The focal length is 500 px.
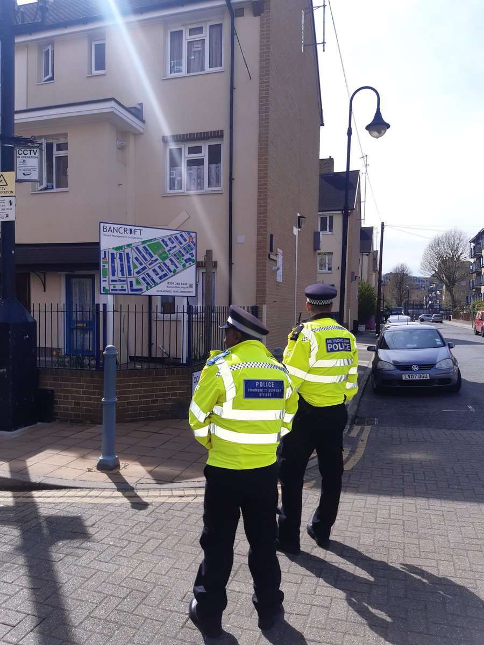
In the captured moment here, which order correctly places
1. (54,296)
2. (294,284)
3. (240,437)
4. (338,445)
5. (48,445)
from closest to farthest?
1. (240,437)
2. (338,445)
3. (48,445)
4. (54,296)
5. (294,284)

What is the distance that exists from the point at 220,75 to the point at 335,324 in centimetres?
976

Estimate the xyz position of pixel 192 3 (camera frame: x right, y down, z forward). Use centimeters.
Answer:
(-113, -730, 1141)

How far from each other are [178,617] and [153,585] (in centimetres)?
39

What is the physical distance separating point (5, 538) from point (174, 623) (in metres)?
1.86

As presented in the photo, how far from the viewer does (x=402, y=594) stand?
3270 millimetres

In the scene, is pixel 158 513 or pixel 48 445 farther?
pixel 48 445

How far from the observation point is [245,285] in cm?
1171

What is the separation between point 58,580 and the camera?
3.41 metres

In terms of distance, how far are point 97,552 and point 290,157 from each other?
12.4 meters

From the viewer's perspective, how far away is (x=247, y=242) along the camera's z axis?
1163 cm

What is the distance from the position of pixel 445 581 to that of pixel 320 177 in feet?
114

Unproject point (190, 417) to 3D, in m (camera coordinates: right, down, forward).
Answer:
(-0.29, 0.54, 2.83)

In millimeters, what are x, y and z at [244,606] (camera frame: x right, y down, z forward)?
(19, 1788, 3137)

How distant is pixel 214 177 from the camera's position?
39.7 ft

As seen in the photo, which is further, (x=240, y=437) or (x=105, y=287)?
(x=105, y=287)

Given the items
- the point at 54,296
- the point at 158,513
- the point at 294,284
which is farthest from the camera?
the point at 294,284

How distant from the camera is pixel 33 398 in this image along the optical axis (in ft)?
24.7

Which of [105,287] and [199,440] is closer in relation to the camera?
[199,440]

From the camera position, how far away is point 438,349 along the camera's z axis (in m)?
10.9

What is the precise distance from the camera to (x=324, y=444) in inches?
152

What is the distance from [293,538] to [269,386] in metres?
1.63

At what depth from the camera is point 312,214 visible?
1825cm
